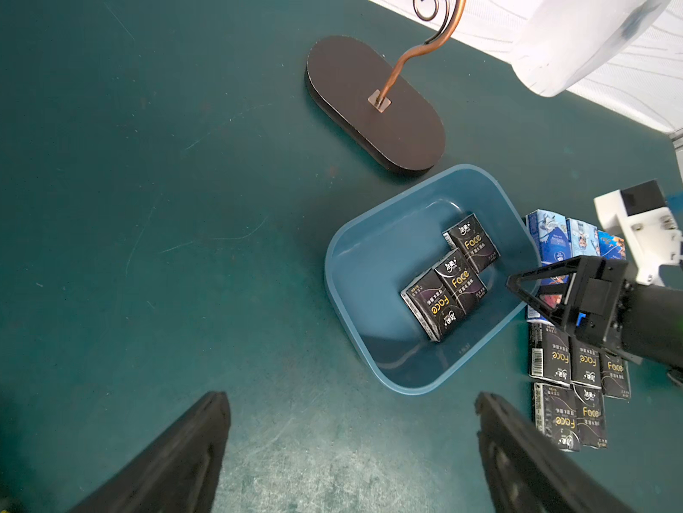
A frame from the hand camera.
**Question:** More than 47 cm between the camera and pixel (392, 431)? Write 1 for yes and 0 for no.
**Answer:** 0

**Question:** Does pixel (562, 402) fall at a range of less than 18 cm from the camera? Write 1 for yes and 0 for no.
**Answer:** 0

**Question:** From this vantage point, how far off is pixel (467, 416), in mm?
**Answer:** 323 mm

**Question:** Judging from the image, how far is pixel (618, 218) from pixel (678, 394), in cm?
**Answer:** 37.8 cm

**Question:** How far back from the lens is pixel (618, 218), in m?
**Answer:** 0.238 m

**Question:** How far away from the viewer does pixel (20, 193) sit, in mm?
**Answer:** 275 mm

